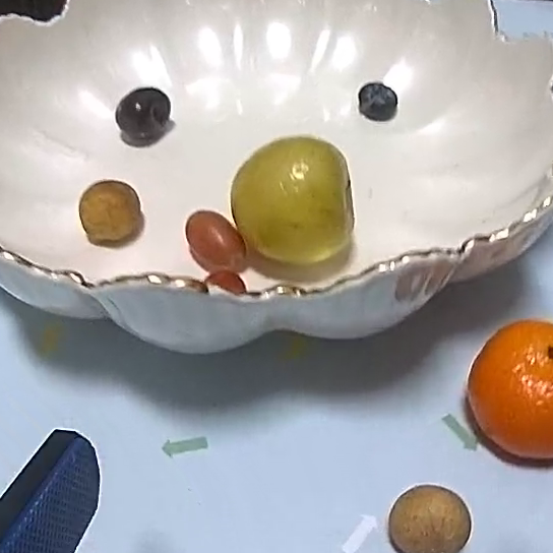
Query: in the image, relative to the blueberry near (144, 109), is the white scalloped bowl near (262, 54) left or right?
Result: Right
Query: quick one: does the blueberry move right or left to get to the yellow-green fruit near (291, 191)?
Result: Right
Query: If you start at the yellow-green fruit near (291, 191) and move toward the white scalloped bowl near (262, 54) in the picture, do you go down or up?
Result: Up
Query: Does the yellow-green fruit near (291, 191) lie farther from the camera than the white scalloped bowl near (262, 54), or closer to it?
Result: Closer
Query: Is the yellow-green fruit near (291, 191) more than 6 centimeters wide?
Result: No
